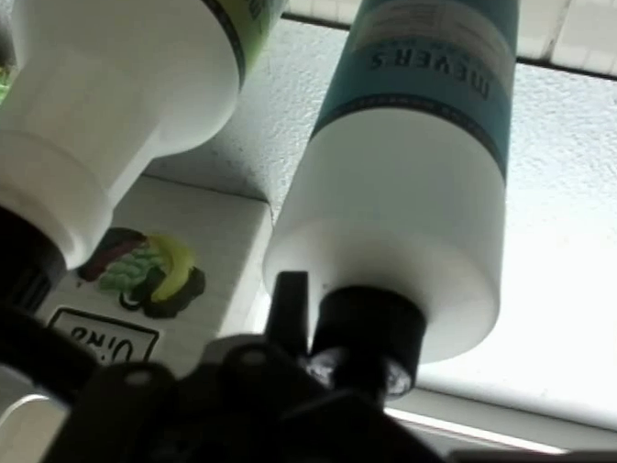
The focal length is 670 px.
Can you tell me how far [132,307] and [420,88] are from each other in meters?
0.231

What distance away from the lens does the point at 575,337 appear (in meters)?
0.451

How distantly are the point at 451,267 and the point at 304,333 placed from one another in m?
0.043

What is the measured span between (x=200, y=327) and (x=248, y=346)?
0.798 ft

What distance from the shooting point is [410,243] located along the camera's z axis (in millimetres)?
157

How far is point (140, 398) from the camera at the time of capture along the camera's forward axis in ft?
0.349

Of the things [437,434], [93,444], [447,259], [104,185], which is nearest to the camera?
[93,444]

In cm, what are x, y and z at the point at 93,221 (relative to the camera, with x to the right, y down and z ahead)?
(-5.7, -0.3, 18.0)

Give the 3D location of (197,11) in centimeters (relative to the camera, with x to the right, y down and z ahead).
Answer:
(-3.2, -6.4, 19.6)

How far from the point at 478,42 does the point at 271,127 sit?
181 millimetres

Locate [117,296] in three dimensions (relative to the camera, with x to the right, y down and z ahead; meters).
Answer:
(-0.102, 0.035, 0.367)

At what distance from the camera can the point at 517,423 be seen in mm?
547

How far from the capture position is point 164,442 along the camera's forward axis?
0.108 meters

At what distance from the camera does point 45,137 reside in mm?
177

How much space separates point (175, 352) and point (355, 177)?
21.1 cm

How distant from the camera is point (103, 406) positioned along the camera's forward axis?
105mm

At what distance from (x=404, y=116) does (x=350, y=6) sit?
0.493 feet

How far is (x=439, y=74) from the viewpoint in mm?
189

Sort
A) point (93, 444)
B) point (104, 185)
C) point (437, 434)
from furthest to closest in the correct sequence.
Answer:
point (437, 434)
point (104, 185)
point (93, 444)

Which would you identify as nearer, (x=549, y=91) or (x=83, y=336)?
(x=549, y=91)

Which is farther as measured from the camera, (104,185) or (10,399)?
(10,399)

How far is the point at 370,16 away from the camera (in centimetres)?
22.2

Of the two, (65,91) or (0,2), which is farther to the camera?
(0,2)
